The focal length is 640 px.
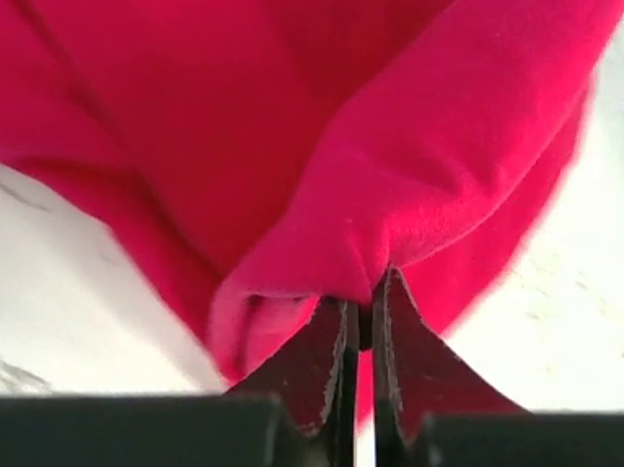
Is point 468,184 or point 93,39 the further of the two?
point 93,39

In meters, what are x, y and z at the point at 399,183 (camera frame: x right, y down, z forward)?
(0.020, -0.012, 0.145)

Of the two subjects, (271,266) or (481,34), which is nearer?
(271,266)

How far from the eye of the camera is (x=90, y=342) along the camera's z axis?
0.753 feet

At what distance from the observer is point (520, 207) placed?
33.3cm

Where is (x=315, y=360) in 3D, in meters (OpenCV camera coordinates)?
(0.001, 0.018, 0.093)

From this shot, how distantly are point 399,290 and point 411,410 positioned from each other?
5.7cm

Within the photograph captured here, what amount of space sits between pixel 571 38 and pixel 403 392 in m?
0.132

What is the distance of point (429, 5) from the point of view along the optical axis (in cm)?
29.1

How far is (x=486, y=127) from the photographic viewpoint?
0.156 meters

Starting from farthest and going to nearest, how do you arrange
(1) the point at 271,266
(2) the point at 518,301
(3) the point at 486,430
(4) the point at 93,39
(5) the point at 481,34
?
(2) the point at 518,301 > (4) the point at 93,39 > (5) the point at 481,34 > (1) the point at 271,266 > (3) the point at 486,430

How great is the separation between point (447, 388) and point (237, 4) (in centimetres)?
20.2

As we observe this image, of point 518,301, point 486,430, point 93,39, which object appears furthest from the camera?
point 518,301

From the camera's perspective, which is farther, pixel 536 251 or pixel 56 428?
pixel 536 251

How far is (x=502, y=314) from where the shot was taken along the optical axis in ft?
1.138

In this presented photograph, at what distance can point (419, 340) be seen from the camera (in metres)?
0.100

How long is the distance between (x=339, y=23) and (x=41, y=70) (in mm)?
121

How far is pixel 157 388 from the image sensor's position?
0.244m

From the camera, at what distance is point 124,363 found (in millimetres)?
237

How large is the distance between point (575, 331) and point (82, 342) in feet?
0.950

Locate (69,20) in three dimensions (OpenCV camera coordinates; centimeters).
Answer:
(-7.8, -6.9, 21.2)

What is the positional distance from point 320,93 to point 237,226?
6.8cm

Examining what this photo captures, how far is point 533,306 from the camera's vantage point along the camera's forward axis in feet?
1.184
